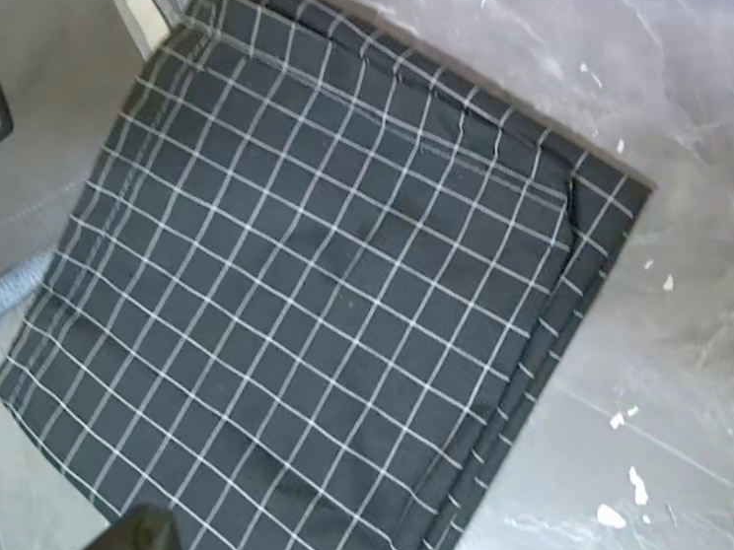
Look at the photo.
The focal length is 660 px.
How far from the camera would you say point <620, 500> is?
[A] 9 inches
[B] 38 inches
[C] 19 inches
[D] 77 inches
A
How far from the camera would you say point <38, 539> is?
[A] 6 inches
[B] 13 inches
B
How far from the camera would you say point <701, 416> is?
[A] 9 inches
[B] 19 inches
A
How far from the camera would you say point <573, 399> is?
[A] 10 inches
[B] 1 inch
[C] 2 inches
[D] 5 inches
A
